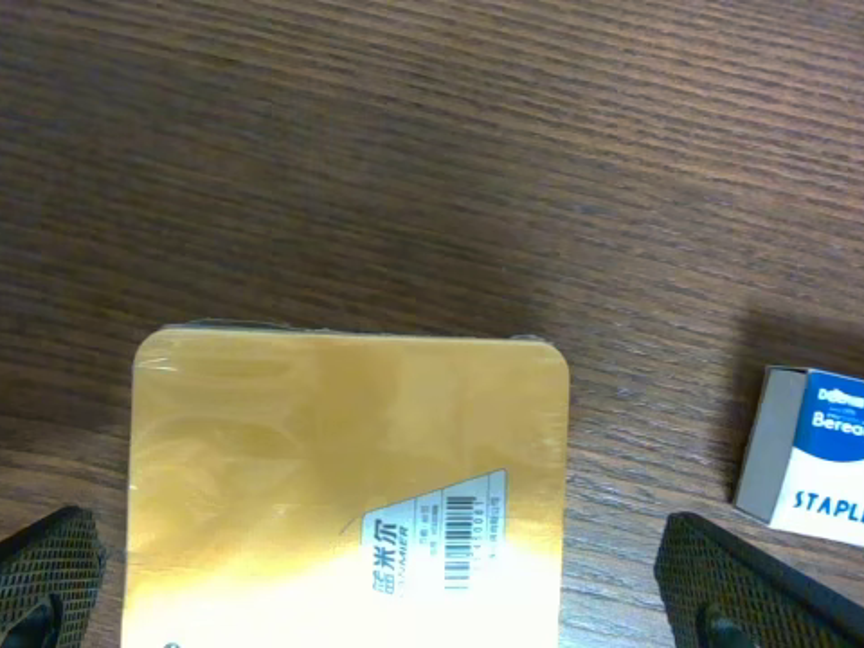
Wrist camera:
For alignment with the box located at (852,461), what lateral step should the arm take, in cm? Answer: Looks like 8.8 cm right.
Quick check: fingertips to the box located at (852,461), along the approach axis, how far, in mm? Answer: It's 16 mm.
